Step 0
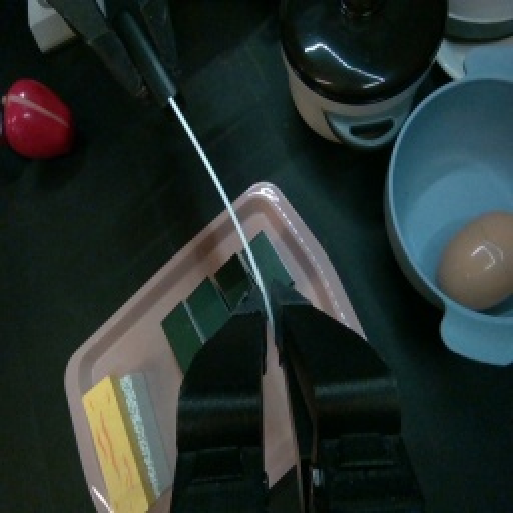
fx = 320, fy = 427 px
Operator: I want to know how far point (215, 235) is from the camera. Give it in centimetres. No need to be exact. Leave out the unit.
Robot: 28
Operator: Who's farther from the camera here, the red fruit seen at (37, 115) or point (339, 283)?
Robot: red fruit seen at (37, 115)
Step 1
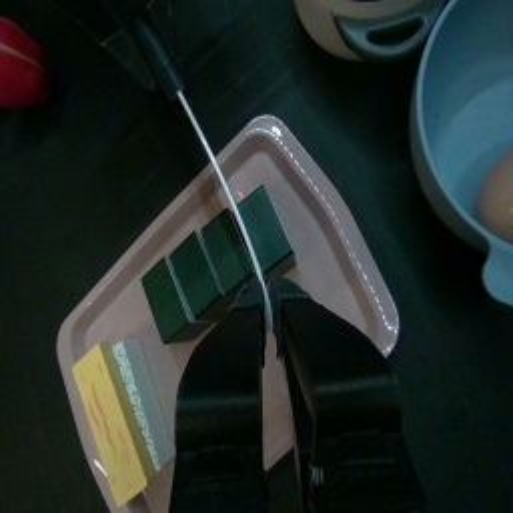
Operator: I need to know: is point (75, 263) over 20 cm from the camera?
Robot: yes
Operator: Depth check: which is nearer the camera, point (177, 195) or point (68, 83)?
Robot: point (177, 195)
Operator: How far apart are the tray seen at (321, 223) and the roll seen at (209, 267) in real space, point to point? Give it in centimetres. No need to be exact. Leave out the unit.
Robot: 8
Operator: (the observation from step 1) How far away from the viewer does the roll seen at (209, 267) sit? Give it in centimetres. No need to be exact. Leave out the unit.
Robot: 20
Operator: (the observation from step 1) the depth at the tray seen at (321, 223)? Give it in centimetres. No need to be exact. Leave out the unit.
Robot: 22
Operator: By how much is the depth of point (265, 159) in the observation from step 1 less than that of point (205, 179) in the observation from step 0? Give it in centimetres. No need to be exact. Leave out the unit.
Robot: 6
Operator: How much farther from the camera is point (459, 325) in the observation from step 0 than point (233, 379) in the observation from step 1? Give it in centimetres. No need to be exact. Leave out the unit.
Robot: 11
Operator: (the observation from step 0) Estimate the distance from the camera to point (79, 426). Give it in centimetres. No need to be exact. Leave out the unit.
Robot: 26
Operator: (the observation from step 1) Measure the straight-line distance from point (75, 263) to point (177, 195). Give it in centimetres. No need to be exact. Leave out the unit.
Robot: 10
